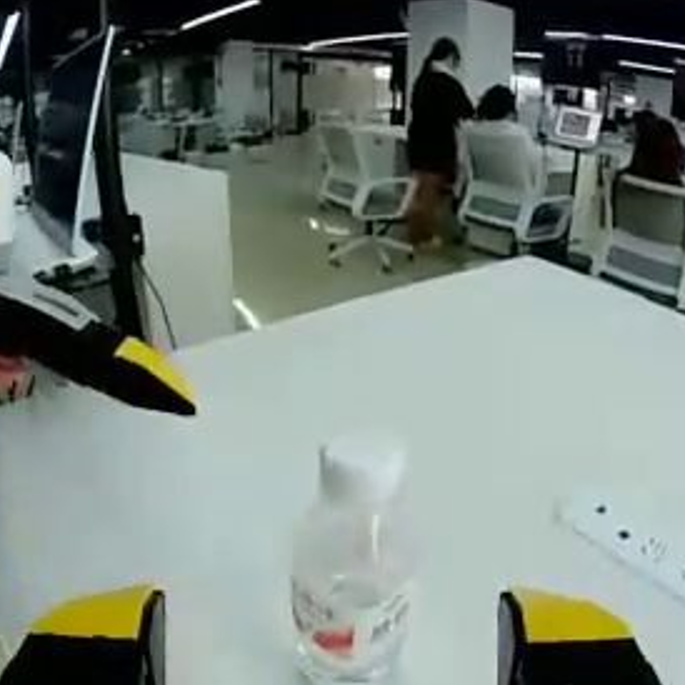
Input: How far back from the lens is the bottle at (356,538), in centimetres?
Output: 20.1 cm
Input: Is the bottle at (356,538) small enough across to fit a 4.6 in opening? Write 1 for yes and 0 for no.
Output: 1
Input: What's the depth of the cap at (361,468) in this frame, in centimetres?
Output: 19.0 cm
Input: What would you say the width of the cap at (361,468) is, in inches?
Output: 1.2 in
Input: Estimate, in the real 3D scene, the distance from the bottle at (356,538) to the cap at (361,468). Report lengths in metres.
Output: 0.033 m
